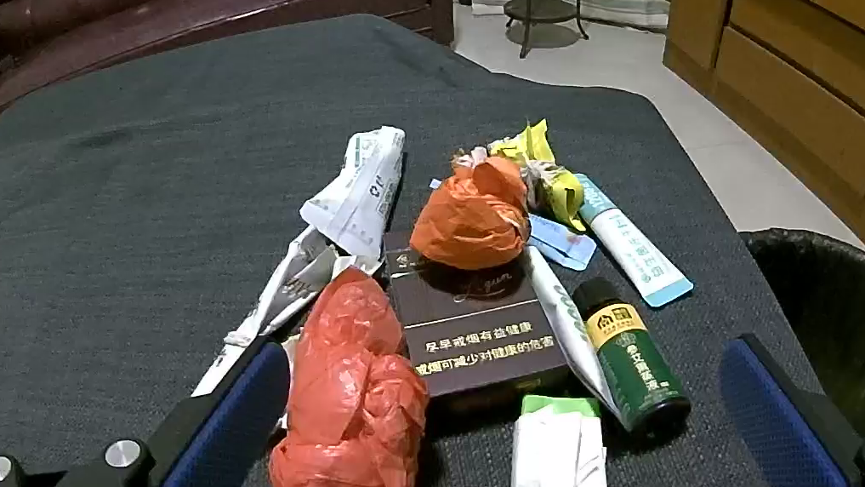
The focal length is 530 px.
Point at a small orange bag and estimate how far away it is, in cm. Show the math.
Pixel: (472, 221)
Opposite edges: (456, 269), (501, 157)
Size in the image = √((501 − 456)² + (269 − 157)²) = 121 px
Actual size ≈ 4.6 cm
Distance = focal length × actual size ÷ size in the image = 530 × 4.6 ÷ 121 = 20.1 cm
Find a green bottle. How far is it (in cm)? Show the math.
Pixel: (631, 353)
Opposite edges: (601, 370), (656, 346)
Size in the image = √((656 − 601)² + (370 − 346)²) = 60 px
Actual size ≈ 2.1 cm
Distance = focal length × actual size ÷ size in the image = 530 × 2.1 ÷ 60 = 18.6 cm
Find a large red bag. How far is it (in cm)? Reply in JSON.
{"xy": [353, 404], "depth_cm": 13.4}
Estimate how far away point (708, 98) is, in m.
1.619
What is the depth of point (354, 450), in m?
0.128
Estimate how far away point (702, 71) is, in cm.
162.0
